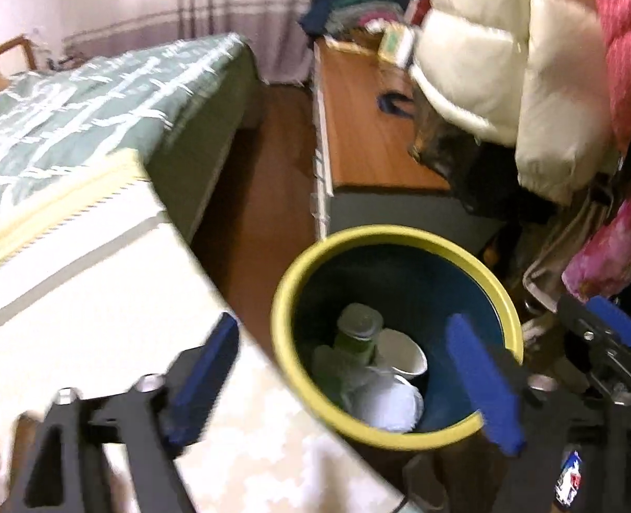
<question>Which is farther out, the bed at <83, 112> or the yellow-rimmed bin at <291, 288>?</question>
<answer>bed</answer>
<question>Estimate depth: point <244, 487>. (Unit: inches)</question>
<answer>5.5</answer>
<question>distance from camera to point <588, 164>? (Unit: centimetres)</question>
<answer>22.1</answer>
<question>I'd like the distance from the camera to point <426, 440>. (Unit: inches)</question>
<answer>7.7</answer>
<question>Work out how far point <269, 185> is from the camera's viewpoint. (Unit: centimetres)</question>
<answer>162.5</answer>
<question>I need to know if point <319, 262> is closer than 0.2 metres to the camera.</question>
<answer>No</answer>
